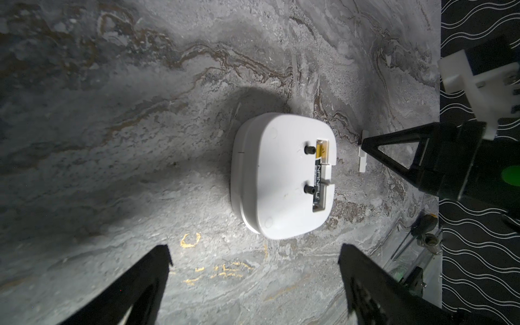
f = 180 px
how much further does the gripper need to advance to be level with the small white cover plate located at (362, 159)
A: 30.6 cm
B: 99.5 cm
C: 17.0 cm
D: 55.2 cm
Answer:
C
Align with the small white cover plate located at (362, 159): left or right?
A: right
B: left
Answer:
A
Under 19 cm from my fingertips to the black battery located at (318, 180)?
A: No
B: Yes
Answer:
B
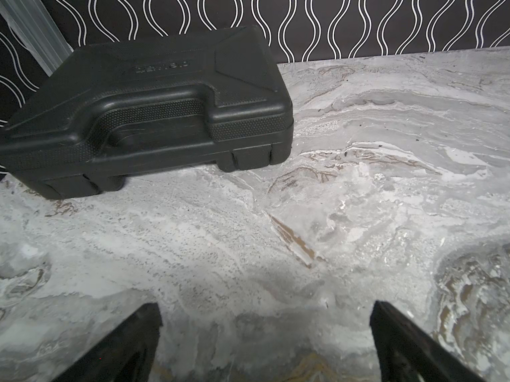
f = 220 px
how much further does the gripper need to advance to be level with the black plastic case located at (145, 103)
A: 14.5 cm
B: 9.2 cm
Answer:
A
Align with the black plastic case located at (145, 103): left or right?
A: right
B: left
Answer:
B
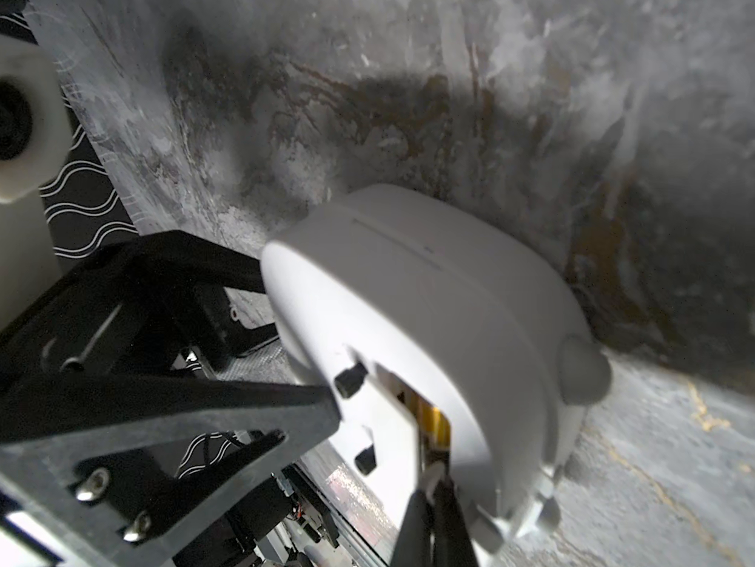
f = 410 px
how much further does the gripper need to advance to be level with the alarm located at (441, 291)
Give it in centimeters.
Answer:
1.0 cm
